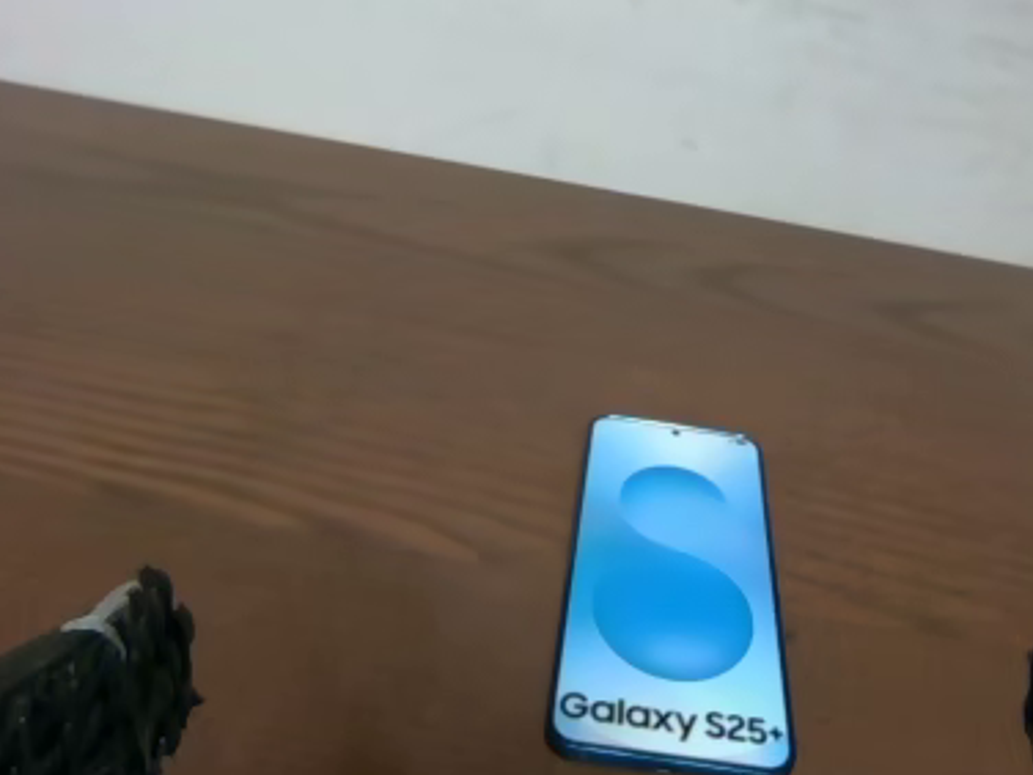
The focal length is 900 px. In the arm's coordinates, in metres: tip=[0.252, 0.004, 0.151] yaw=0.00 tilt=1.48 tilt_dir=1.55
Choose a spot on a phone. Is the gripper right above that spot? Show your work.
Phone: at (674, 597)
Where the gripper would land: below the image
Gap right in the image ≈ 0.046 m
Gap up in the image ≈ 0.152 m
Image right, in the arm's axes = (cos(yaw), sin(yaw)) = (cos(0.00), sin(0.00)) = (1.000, 0.000)
Image up, in the arm's axes = (-sin(yaw), cos(yaw)) = (0.000, 1.000)
Move = gap right * image right + gap up * image up = 0.046 * (1.000, 0.000) + 0.152 * (0.000, 1.000) = (0.046, 0.152) m
New position = tip + move = (0.252, 0.004) + (0.046, 0.152) = (0.298, 0.156) m
Distance to move = sqrt(0.046^2 + 0.152^2) = 0.159 m
Lined up (within 0.02 m)? 0.159 >= 0.02, so no
